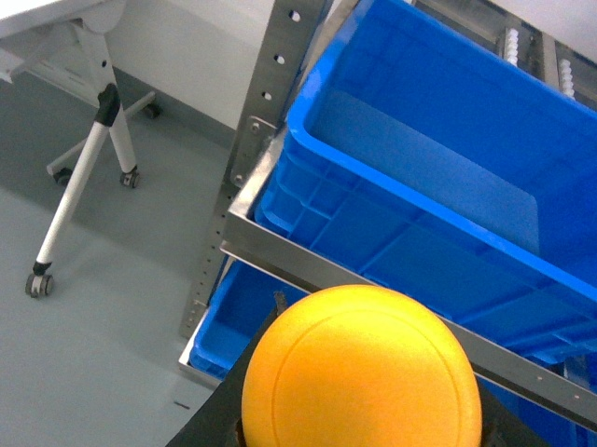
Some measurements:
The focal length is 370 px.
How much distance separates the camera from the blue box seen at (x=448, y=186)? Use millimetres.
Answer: around 572 millimetres
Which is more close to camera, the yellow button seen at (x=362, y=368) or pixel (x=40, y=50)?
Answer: the yellow button seen at (x=362, y=368)
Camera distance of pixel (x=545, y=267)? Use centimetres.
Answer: around 31.6 centimetres
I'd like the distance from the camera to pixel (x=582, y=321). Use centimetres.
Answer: around 35.2 centimetres
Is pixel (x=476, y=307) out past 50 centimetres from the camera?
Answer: no
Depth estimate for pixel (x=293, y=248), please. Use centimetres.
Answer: around 41.7 centimetres
